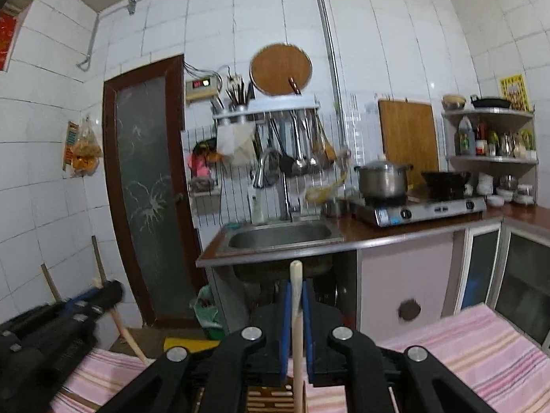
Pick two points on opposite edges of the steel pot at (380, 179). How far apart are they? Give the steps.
Actual size ≈ 17.6 cm
Opposite edges: (384, 160), (384, 199)
Apparent size = 199 - 160 = 39 px
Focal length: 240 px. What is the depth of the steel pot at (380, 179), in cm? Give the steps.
Depth = focal length × actual size / apparent size = 240 × 17.6 / 39 = 108.3 cm
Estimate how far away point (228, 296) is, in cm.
101.7
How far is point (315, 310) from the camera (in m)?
0.094
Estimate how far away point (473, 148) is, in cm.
126.3
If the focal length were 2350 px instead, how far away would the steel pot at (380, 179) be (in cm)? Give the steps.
Depth = focal length × actual size / apparent size = 2350 × 17.6 / 39 = 1060.5 cm
